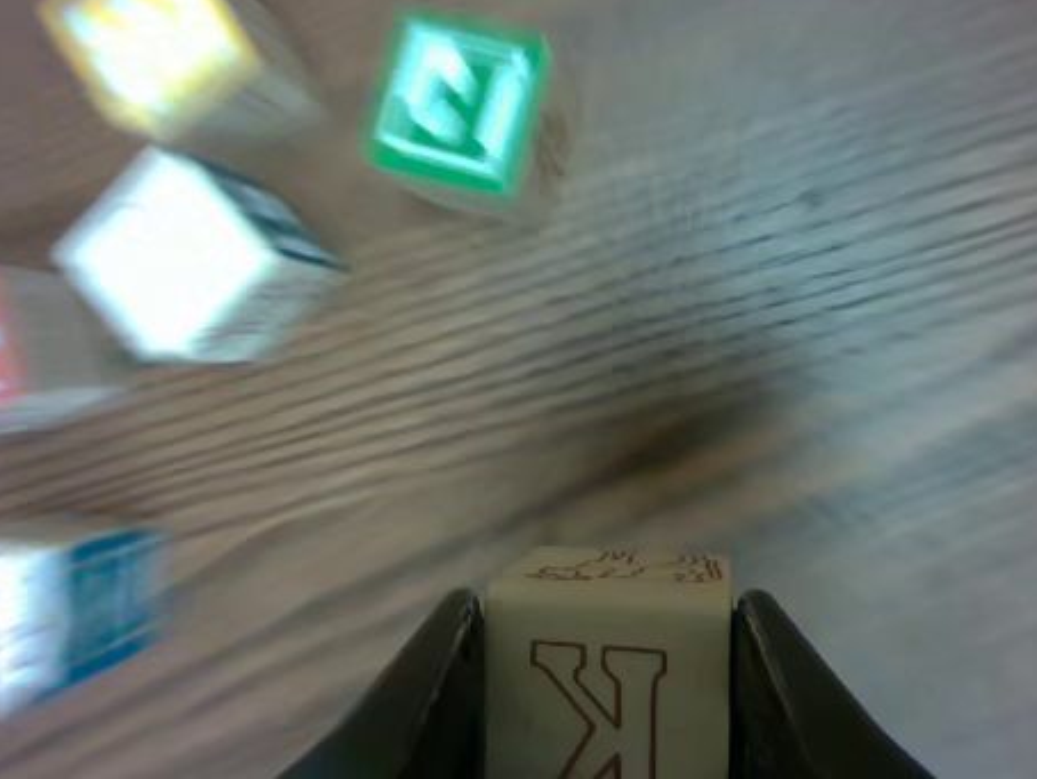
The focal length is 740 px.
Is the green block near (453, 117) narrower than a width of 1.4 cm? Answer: no
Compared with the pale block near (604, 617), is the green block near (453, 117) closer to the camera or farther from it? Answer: farther
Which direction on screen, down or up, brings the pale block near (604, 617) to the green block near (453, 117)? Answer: up
